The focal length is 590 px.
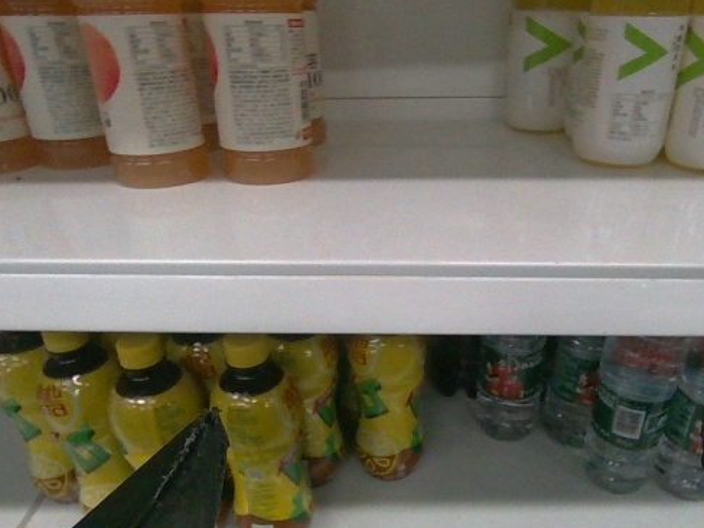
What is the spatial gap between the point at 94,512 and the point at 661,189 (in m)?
0.384

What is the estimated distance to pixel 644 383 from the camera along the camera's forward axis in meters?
0.451

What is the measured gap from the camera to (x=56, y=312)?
295mm

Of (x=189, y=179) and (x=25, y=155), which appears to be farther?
(x=25, y=155)

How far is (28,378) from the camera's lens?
0.482m

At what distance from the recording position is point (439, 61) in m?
0.560

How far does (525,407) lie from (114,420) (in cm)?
36.9

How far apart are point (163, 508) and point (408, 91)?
1.788 ft

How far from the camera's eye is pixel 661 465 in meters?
0.498

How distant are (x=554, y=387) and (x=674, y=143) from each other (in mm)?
261

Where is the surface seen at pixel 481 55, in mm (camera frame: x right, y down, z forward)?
(123, -197, 552)

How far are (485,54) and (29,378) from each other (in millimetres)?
487

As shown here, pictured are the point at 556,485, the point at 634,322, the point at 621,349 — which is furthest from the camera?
the point at 556,485

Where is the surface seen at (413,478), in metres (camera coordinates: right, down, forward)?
(0.059, 0.209, 0.547)

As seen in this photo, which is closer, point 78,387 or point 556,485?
point 78,387

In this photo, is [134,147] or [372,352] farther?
[372,352]

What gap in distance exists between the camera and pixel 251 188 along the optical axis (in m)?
0.397

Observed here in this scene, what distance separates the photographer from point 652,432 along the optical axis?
0.468 meters

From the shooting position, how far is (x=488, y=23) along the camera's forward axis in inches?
21.26

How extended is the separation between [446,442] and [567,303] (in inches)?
14.15

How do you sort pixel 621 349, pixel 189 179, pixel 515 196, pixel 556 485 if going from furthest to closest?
pixel 556 485
pixel 621 349
pixel 189 179
pixel 515 196

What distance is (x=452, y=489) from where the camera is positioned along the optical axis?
0.531 m

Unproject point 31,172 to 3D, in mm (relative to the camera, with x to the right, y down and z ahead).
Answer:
(-234, -66, 453)
